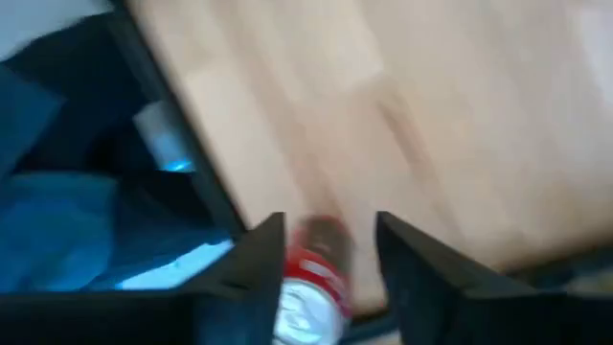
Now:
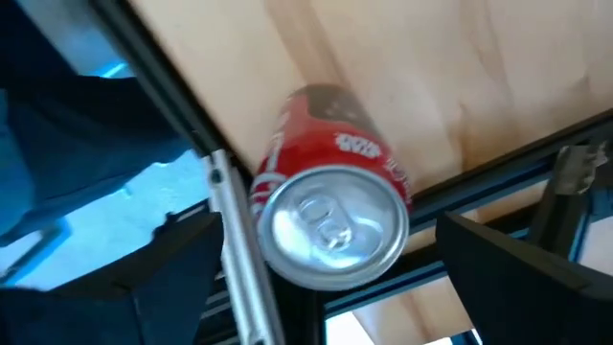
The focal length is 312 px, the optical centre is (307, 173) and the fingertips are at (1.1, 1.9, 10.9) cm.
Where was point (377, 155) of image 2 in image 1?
[332, 279]
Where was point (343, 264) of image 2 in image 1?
[308, 341]
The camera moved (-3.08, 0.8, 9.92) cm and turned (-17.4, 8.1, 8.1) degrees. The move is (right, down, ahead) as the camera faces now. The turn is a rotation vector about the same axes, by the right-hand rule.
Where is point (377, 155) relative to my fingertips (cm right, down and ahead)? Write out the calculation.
In image 1: (332, 279)
Lens distortion: small
With the camera's turn undone = (332, 279) rotated by (17.4, -8.1, -8.1) degrees = (295, 179)
Shift in x = 295 - 377 = -82 px
Pixels from centre = 295 - 307 = -12 px
Depth = (focal length × move right - pixels from centre × move ahead) / shift = (312 × (-3.08) - (-12) × 9.92) / (-82) = (-960.96 - (-119.04)) / (-82) = -841.92 / (-82) = 10.3 cm
Right of the camera = (x - centre x) × depth / focal length = (377 - 307) × 10.3 / 312 = 2.3 cm
Down from the camera = (y - centre y) × depth / focal length = (155 - 173) × 10.3 / 312 = -0.6 cm
From the fingertips = (right, down, depth) - fingertips = (2.3, -0.6, 10.3) - (1.1, 1.9, 10.9) = (1.2, -2.5, -0.6) cm
Between the fingers? no
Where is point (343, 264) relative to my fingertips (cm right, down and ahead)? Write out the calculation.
In image 1: (308, 341)
Lens distortion: small
With the camera's turn undone = (308, 341) rotated by (17.4, -8.1, -8.1) degrees = (281, 235)
Shift in x = 281 - 343 = -62 px
Pixels from centre = 281 - 307 = -26 px
Depth = (focal length × move right - pixels from centre × move ahead) / shift = (312 × (-3.08) - (-26) × 9.92) / (-62) = (-960.96 - (-257.92)) / (-62) = -703.04 / (-62) = 11.3 cm
Right of the camera = (x - centre x) × depth / focal length = (343 - 307) × 11.3 / 312 = 1.3 cm
Down from the camera = (y - centre y) × depth / focal length = (264 - 173) × 11.3 / 312 = 3.3 cm
From the fingertips = (right, down, depth) - fingertips = (1.3, 3.3, 11.3) - (1.1, 1.9, 10.9) = (0.2, 1.4, 0.4) cm
Between the fingers? maybe
